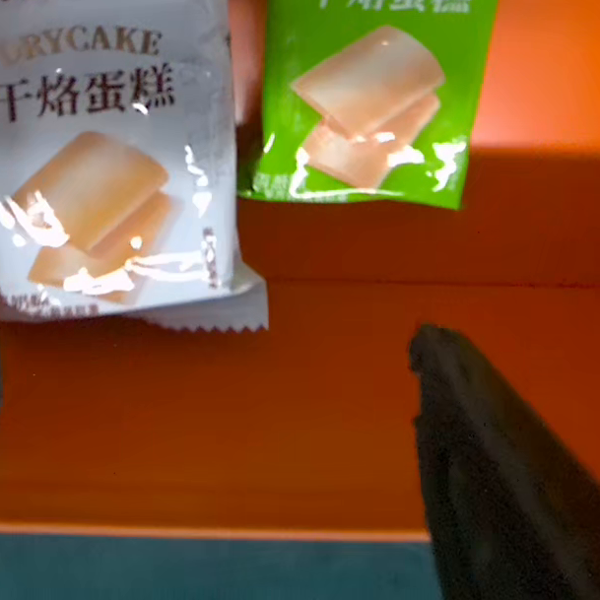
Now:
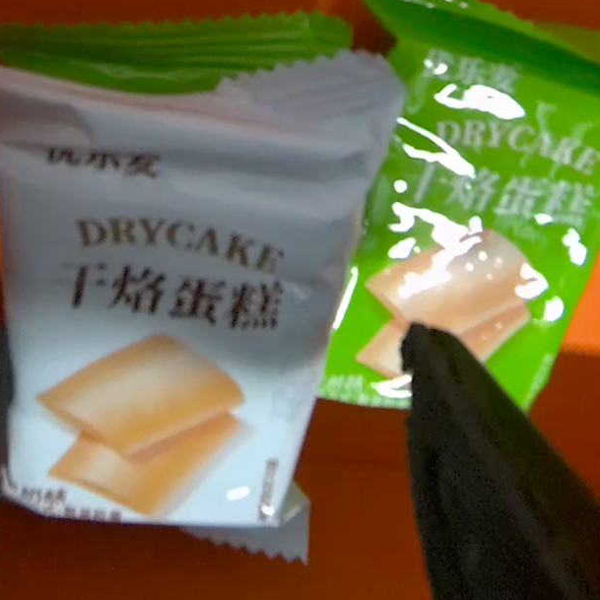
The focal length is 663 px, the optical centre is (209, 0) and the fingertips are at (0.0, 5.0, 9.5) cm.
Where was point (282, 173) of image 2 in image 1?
out of view
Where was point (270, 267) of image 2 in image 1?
[154, 49]
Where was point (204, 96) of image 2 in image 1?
out of view
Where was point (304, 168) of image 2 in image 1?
out of view
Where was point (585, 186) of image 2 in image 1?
out of view
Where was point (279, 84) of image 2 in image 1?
out of view
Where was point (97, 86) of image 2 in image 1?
out of view
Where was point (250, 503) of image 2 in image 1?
[200, 273]
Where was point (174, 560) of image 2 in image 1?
[154, 349]
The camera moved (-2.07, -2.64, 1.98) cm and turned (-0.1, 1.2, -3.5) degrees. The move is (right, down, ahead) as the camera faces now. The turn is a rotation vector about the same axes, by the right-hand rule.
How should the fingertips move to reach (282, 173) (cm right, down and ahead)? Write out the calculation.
Same point in image 1: out of view, so can't triangulate
Depth ~ 8.4 cm
Right of the camera = (x - centre x) * depth / focal length = (282 - 209) * 8.4 / 663 = 0.9 cm
Down from the camera = (y - centre y) * depth / focal length = (173 - 0) * 8.4 / 663 = 2.2 cm
From the fingertips = (right, down, depth) - fingertips = (0.9, 2.2, 8.4) - (0.0, 5.0, 9.5) = (0.9, -2.8, -1.1) cm
Between the fingers? no
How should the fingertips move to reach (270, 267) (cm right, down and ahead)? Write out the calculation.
Same point in image 1: (154, 49)
Lens distortion: small
With the camera's turn undone = (154, 49) rotated by (0.1, -1.2, 3.5) degrees = (137, 44)
Disparity in y = 44 - 267 = -223 px
Pixels from centre = 44 - 0 = 44 px
Depth = (focal length * move down - pixels from centre * move ahead) / disparity = (663 * (-2.64) - 44 * 1.98) / (-223) = (-1750.32 - 87.12) / (-223) = -1837.44 / (-223) = 8.2 cm
Right of the camera ~ 0.8 cm
Down from the camera ~ 3.1 cm
From the fingertips = (right, down, depth) - fingertips = (0.8, 3.1, 8.2) - (0.0, 5.0, 9.5) = (0.8, -1.9, -1.3) cm
Between the fingers? no
